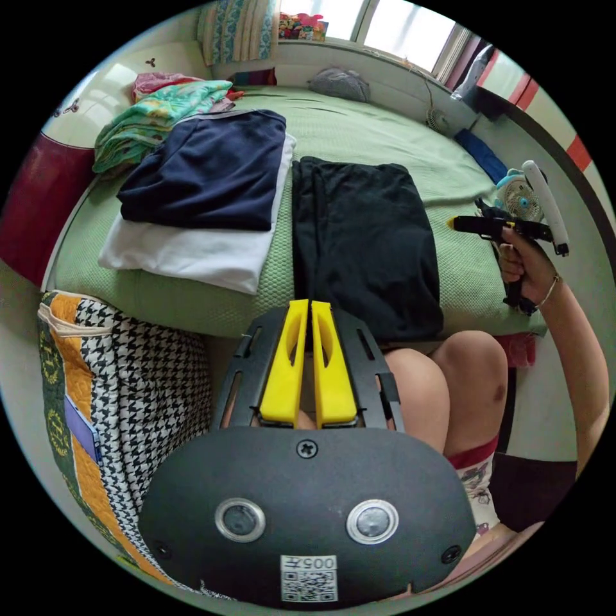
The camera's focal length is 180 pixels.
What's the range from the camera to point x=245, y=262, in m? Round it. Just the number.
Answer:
0.24
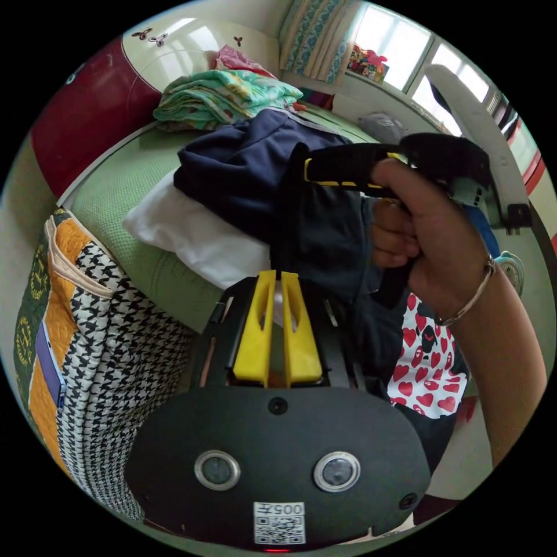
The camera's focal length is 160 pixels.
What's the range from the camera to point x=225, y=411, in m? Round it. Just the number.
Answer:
0.04
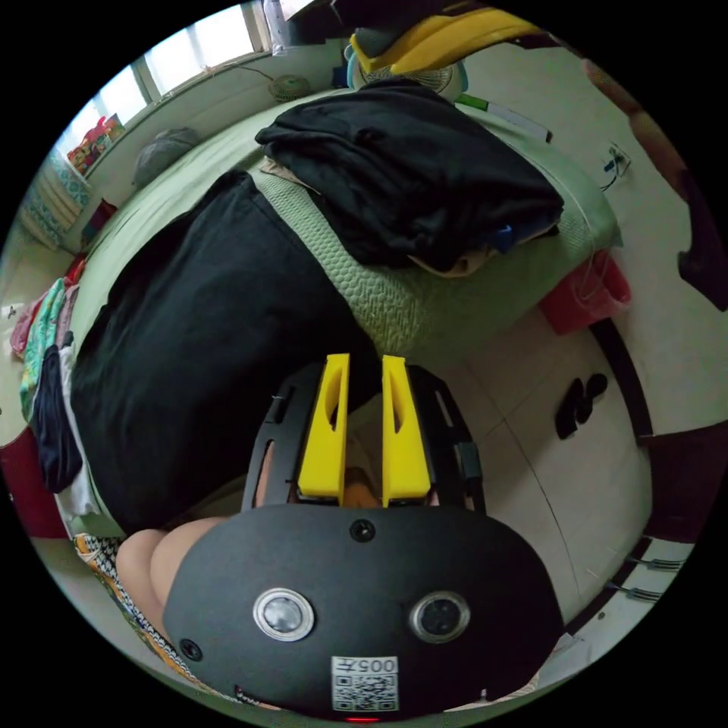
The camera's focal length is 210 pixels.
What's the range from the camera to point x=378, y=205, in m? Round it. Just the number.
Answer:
0.12
